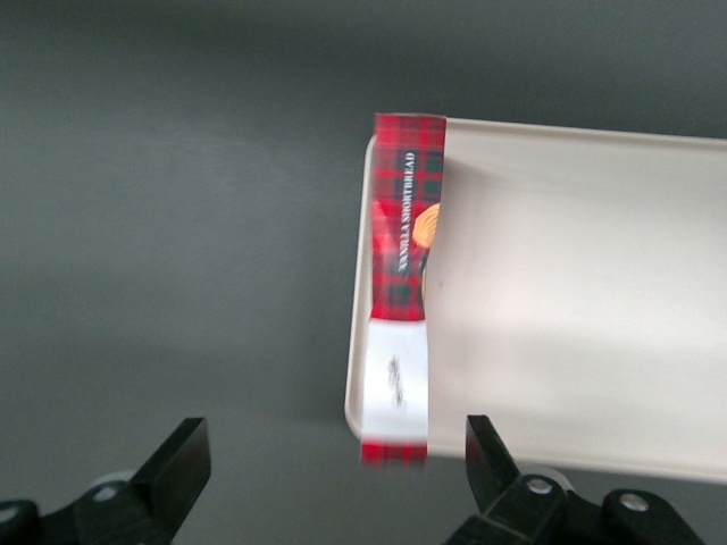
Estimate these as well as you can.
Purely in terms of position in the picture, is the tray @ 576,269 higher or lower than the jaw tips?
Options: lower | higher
higher
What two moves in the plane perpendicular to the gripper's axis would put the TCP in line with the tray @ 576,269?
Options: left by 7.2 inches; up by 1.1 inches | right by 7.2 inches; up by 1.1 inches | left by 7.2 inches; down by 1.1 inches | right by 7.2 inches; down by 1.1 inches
right by 7.2 inches; up by 1.1 inches
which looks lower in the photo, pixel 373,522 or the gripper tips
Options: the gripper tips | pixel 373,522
pixel 373,522
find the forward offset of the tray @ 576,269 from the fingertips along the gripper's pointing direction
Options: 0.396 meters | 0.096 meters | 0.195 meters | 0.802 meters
0.195 meters
